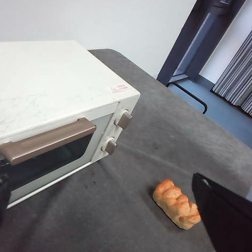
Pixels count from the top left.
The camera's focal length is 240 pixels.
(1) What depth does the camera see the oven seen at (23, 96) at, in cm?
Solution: 33.4 centimeters
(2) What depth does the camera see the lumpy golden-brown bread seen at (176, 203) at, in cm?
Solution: 49.9 centimeters
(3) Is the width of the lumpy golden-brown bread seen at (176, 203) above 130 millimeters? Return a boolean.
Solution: False
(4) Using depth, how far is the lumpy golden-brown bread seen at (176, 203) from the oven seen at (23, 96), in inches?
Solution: 14.4 inches
